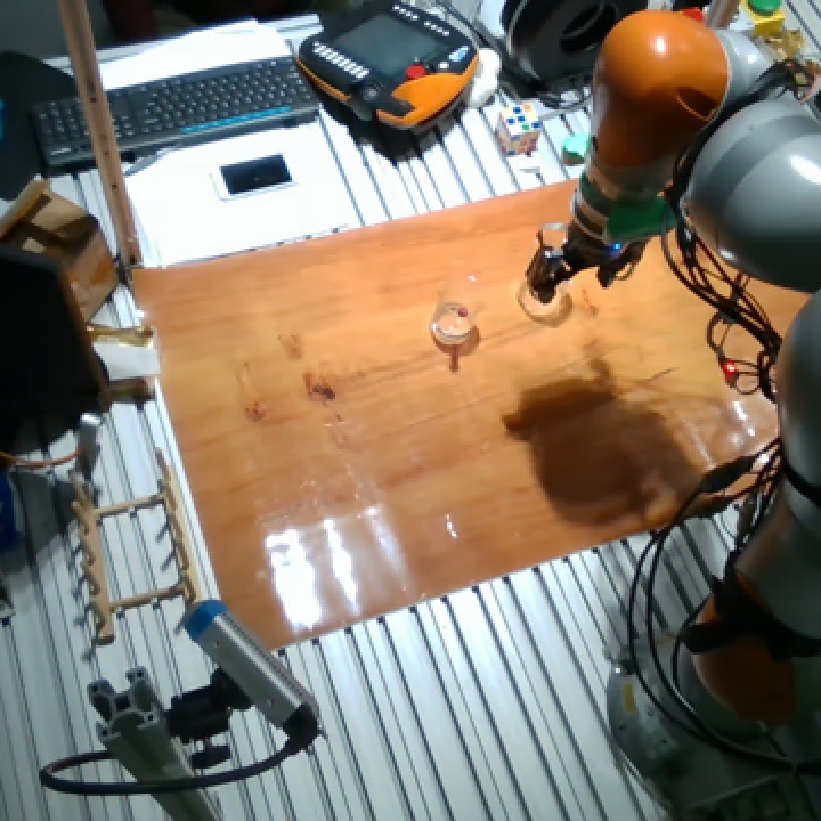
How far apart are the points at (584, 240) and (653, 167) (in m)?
0.17
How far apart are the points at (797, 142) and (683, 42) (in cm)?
17.7
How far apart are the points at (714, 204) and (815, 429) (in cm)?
22.7
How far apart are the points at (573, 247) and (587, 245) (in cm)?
2.6
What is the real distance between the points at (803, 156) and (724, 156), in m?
0.07
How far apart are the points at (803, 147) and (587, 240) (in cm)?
38.8
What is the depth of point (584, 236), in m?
1.20
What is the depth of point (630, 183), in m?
1.08
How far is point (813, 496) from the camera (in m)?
0.82
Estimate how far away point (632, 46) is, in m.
0.96
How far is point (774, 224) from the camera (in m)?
0.83
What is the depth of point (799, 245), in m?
0.83
